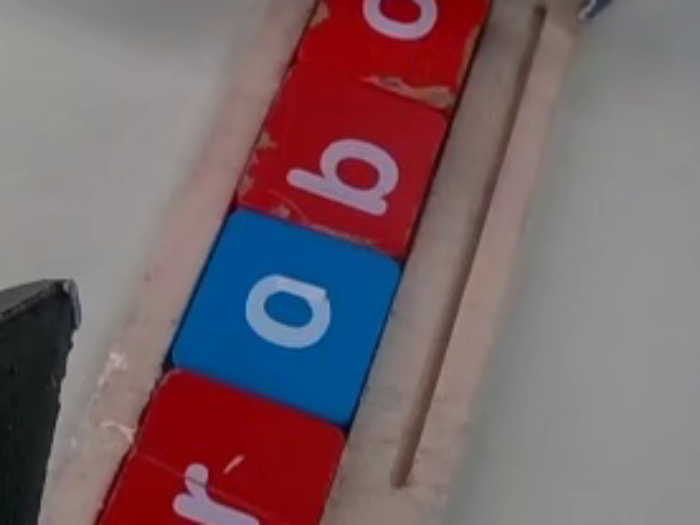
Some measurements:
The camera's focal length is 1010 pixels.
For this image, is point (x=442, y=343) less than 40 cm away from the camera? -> Yes.
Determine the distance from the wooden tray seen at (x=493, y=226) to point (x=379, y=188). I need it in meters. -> 0.023 m.
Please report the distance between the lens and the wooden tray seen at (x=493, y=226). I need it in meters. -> 0.184 m.
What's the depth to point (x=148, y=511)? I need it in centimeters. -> 15.1 cm.
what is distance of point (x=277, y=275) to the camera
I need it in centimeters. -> 17.0 cm.
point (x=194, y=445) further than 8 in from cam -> No.
